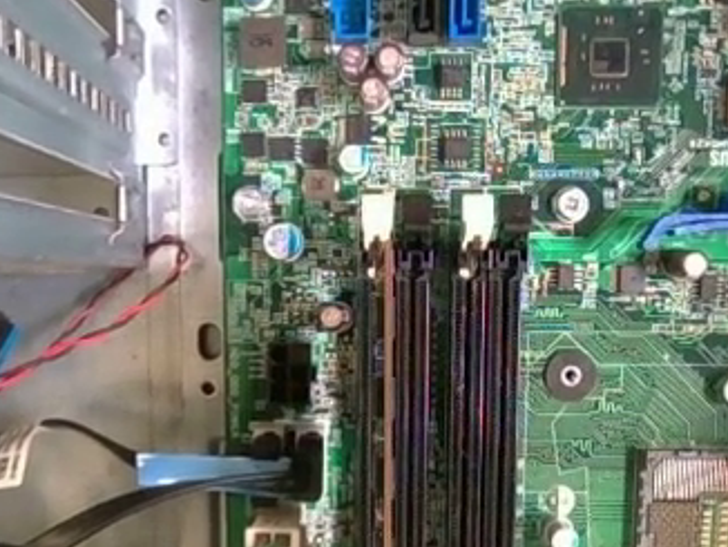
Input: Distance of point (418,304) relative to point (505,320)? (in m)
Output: 0.020 m
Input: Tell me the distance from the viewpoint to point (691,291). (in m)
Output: 0.207 m
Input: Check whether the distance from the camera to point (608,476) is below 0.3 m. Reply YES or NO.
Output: YES
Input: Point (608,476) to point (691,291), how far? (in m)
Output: 0.047 m
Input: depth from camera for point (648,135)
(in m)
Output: 0.206 m
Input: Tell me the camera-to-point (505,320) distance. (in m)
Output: 0.200 m
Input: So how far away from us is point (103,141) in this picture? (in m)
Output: 0.177 m
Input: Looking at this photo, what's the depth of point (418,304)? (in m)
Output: 0.198 m
